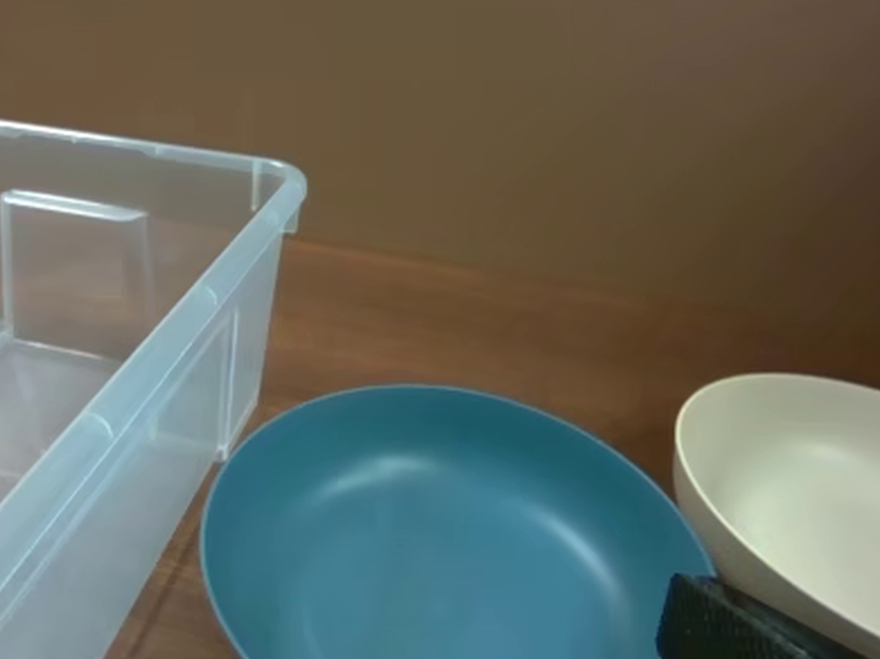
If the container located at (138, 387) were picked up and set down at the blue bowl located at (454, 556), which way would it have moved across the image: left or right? right
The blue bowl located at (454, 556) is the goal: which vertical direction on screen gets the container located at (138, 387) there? down
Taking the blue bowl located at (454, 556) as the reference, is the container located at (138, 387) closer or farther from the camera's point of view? closer
